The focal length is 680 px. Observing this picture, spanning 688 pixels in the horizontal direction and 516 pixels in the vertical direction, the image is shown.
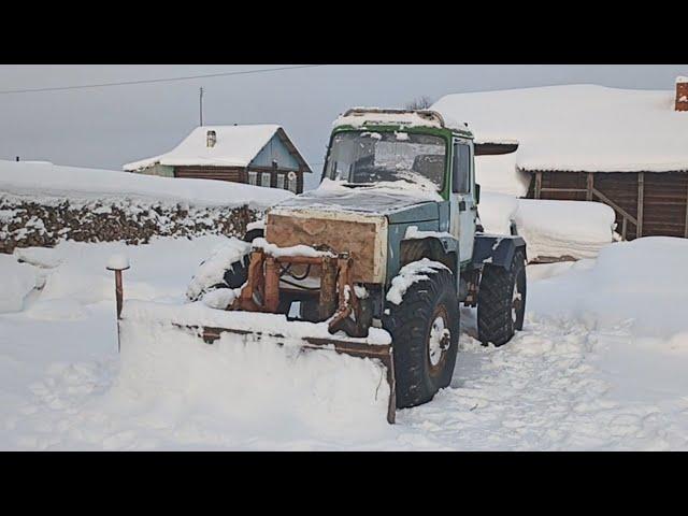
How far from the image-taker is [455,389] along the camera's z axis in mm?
5848

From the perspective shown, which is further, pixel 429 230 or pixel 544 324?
pixel 544 324

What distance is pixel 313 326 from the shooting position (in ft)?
15.5

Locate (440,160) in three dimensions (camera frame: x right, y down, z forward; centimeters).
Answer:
(91, -92, 641)

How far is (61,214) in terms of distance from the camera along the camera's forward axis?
31.9ft

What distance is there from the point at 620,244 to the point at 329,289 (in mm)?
8037

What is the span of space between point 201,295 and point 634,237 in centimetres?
1755

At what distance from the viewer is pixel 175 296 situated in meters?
8.90

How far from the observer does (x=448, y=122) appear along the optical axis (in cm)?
656

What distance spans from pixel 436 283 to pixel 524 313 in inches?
136

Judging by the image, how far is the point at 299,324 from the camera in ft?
15.6

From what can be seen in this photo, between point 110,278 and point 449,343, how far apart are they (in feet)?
18.4

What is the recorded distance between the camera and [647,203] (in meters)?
19.9

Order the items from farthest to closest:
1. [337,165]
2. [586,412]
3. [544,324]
[544,324] > [337,165] > [586,412]

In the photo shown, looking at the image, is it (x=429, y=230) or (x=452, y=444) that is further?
(x=429, y=230)

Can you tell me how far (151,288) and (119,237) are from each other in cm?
154

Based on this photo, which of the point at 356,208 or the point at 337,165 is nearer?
the point at 356,208

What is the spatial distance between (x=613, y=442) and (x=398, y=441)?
4.98 feet

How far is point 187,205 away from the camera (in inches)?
468

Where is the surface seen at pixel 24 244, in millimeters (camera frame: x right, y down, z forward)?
(-4349, -183, 9227)

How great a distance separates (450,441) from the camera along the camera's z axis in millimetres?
4551

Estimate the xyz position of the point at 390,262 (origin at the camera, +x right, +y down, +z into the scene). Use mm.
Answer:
(378, 39, 5480)

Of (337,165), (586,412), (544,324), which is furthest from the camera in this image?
(544,324)
